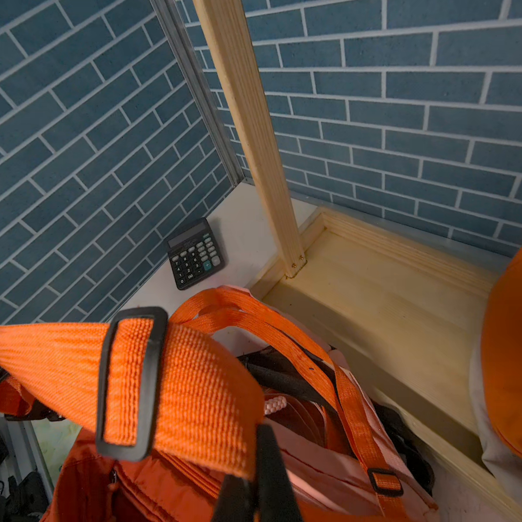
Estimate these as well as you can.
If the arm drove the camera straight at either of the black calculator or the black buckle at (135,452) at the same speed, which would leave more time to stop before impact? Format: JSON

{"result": "the black calculator"}

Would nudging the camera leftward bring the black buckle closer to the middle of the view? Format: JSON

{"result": "yes"}

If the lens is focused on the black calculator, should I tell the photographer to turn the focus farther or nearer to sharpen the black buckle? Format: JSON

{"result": "nearer"}

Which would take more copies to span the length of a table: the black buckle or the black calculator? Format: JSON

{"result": "the black buckle"}

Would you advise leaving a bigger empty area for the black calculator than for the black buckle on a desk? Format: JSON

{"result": "yes"}

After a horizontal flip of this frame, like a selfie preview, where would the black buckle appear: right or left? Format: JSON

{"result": "right"}

